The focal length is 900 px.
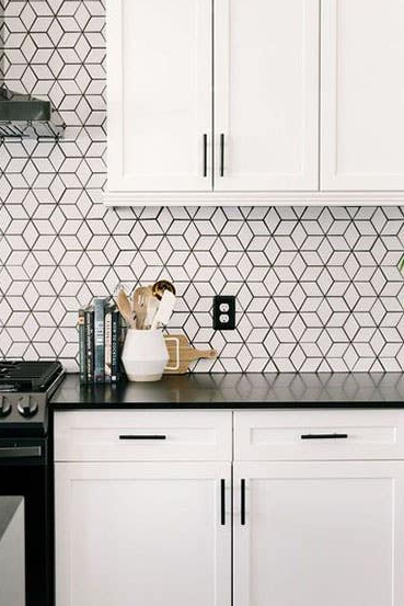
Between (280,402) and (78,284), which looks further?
(78,284)

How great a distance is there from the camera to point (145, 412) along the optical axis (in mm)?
2742

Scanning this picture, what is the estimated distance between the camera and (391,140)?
3.03 m

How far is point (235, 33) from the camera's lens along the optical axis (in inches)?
118

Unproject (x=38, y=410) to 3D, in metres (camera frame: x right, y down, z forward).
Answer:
(-0.49, 0.32, 2.67)

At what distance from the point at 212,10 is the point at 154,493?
1.58 m

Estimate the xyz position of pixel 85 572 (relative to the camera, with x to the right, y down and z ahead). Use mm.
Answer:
(-357, 830, 2749)

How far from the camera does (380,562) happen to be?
2785 millimetres

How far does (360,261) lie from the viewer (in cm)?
338

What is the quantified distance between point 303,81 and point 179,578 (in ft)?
5.43

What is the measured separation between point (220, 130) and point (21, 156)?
0.81 meters

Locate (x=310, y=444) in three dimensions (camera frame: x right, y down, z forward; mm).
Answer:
(333, 434, 2764)

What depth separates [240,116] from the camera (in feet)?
9.87

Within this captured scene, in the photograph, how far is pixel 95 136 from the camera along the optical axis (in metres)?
3.33

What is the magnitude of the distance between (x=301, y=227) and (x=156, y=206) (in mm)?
558

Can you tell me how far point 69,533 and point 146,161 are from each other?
4.04 feet

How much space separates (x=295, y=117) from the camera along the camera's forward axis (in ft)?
9.89

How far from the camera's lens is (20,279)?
3348mm

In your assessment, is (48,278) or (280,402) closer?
(280,402)

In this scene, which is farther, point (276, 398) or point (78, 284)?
point (78, 284)

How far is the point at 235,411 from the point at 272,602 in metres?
0.60
